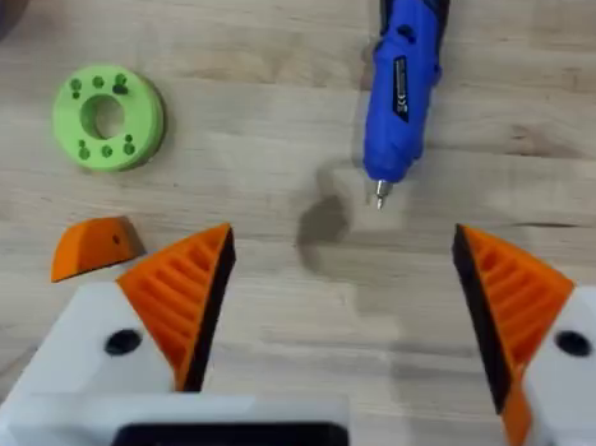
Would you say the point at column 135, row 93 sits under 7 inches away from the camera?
no

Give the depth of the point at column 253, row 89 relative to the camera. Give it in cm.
Around 41.0 centimetres.

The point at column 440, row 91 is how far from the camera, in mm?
I'd estimate 392 millimetres.

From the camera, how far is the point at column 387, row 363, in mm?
I'd estimate 415 millimetres.

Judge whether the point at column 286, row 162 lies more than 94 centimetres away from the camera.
no

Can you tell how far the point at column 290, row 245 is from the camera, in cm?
41.7 centimetres.

